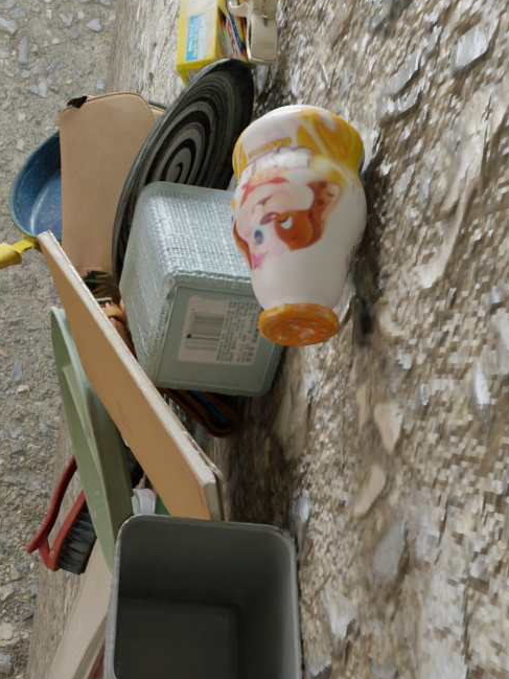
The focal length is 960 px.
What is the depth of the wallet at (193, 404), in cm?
67.6
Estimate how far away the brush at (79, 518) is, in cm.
96.7
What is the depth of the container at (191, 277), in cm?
57.9
